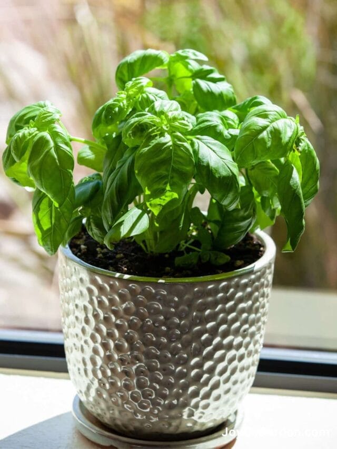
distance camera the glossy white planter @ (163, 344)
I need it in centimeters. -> 65.2 centimeters
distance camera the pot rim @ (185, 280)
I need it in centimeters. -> 64.2 centimeters
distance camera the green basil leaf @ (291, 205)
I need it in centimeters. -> 62.4 centimeters
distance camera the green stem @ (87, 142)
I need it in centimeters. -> 68.4 centimeters
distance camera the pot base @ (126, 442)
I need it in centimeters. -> 70.4 centimeters
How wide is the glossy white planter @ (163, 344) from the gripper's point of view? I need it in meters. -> 0.143 meters
